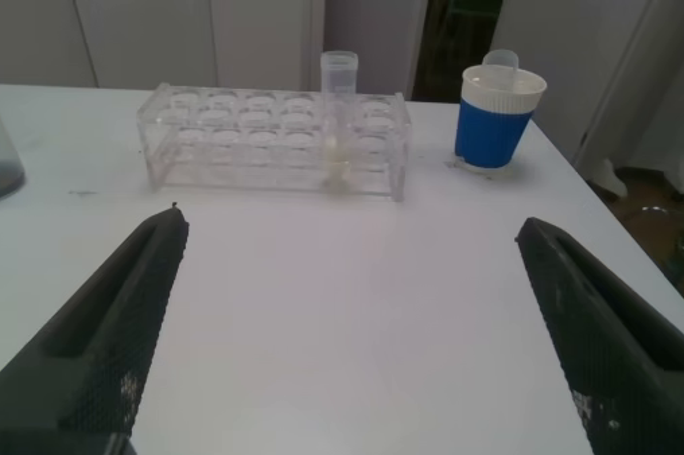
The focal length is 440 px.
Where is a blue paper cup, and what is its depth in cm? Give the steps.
Location: (502, 93)
Endpoints: (494, 168), (506, 66)
Apparent size = sqrt((506 - 494)^2 + (168 - 66)^2) = 103 px
True size ≈ 9.8 cm
Distance = focal length * true size / apparent size = 440 * 9.8 / 103 = 41.9 cm
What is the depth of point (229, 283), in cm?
32.5
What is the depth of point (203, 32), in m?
1.289
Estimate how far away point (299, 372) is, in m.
0.269
